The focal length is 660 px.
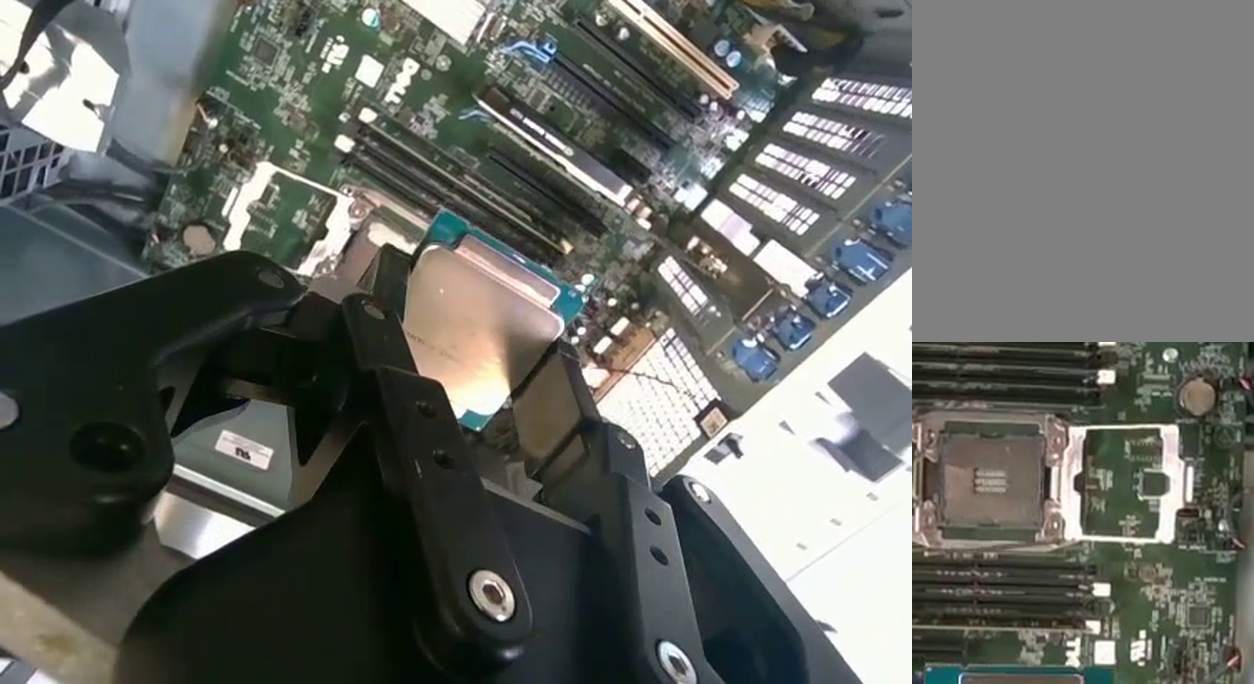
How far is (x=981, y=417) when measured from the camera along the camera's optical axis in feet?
1.210

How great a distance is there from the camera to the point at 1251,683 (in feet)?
1.353

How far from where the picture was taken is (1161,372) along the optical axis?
391mm

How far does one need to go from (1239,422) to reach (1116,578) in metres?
0.113

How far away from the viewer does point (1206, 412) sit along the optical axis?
15.34 inches

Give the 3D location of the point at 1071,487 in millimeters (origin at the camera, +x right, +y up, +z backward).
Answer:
(-7, 13, -369)

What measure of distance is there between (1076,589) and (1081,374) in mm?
120

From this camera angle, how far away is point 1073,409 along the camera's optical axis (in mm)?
379

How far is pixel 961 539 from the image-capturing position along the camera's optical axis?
0.365m

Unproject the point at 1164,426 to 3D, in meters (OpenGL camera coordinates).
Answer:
(0.040, 0.044, -0.354)

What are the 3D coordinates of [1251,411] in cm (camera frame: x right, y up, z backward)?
(9.7, 5.9, -41.6)

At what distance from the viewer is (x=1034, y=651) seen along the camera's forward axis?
0.374 metres

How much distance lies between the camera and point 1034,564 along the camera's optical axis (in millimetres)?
372

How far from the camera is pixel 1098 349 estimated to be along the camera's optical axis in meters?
0.369

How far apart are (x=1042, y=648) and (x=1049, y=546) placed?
2.30 inches
